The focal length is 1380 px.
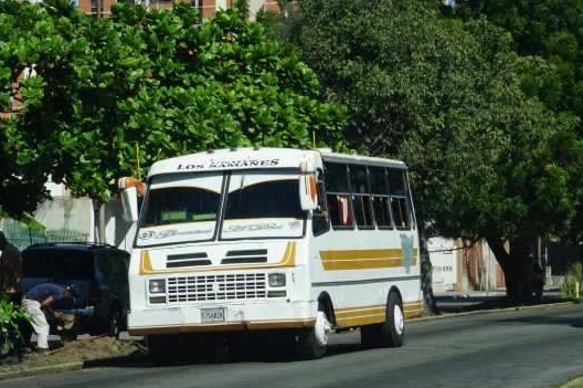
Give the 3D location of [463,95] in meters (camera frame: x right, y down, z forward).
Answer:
(4.33, -2.48, 34.76)

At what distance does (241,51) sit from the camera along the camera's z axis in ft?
91.9

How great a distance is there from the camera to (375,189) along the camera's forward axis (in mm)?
22767

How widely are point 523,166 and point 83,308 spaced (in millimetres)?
19221

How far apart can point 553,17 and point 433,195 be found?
41.8ft

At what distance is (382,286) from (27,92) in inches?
282

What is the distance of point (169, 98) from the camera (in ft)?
84.6

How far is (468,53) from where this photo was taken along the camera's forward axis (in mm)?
35669

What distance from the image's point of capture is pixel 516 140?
126ft

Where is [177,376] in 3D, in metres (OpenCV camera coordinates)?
(-1.44, 2.30, 17.34)

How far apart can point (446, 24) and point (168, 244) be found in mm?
21850

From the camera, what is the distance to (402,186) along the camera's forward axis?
79.5 feet

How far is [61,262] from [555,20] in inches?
958

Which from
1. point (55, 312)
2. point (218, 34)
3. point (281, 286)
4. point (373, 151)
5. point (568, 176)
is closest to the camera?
point (281, 286)

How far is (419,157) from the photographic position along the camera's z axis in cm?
3410

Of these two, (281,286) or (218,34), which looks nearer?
(281,286)

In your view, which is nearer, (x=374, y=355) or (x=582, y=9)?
(x=374, y=355)

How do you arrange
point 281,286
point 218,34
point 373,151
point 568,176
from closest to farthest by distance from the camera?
1. point 281,286
2. point 218,34
3. point 373,151
4. point 568,176

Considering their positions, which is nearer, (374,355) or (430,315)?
(374,355)

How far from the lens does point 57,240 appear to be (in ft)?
118

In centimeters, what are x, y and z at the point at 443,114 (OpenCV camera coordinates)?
(380, -199, 3451)

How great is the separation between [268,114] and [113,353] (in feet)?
23.1

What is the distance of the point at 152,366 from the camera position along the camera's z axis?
779 inches
